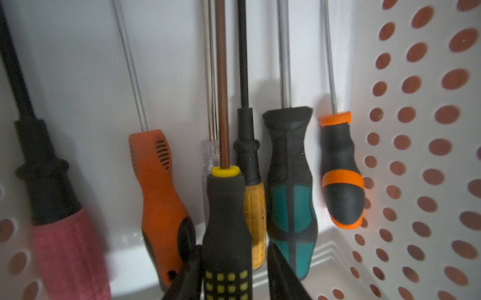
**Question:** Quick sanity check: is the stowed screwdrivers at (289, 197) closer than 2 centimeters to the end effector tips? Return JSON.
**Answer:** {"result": false}

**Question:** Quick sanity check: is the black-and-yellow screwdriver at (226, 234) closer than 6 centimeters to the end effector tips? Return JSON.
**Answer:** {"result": true}

